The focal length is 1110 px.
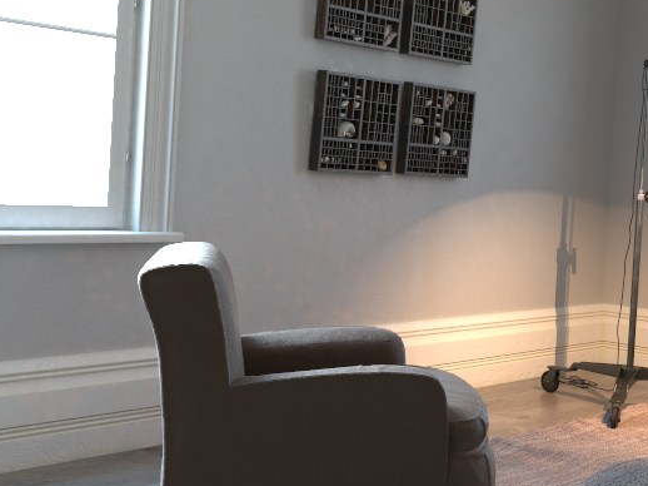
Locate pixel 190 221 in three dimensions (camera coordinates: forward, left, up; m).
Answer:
(4.18, 0.50, 0.08)

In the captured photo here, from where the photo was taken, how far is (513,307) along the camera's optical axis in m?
5.73

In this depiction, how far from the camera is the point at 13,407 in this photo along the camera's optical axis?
12.1ft

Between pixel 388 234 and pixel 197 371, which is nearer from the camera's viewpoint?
pixel 197 371

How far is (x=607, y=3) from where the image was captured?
616cm

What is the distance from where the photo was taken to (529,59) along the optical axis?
566cm

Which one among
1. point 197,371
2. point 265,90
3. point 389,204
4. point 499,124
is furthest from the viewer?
point 499,124

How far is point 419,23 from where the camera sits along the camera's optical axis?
4.92 meters

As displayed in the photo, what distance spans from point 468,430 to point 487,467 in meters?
0.12

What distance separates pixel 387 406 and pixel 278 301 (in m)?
1.84

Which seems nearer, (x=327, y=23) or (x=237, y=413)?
(x=237, y=413)

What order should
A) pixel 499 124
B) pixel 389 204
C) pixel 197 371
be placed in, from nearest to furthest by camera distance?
1. pixel 197 371
2. pixel 389 204
3. pixel 499 124

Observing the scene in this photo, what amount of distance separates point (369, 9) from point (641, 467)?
7.12 feet

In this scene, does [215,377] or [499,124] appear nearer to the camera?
[215,377]

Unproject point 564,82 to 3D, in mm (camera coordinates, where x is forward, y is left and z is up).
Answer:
(5909, -1303, 870)

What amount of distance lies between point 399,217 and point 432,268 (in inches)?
13.8

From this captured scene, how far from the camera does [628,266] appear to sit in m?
6.26

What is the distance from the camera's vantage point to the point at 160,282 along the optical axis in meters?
2.68

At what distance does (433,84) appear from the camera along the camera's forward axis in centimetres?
512

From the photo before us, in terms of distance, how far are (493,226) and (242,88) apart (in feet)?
5.87

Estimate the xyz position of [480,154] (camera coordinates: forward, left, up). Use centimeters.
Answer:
(543, -78, 44)

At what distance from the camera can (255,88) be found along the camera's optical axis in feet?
14.3

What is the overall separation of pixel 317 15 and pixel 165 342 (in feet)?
7.26
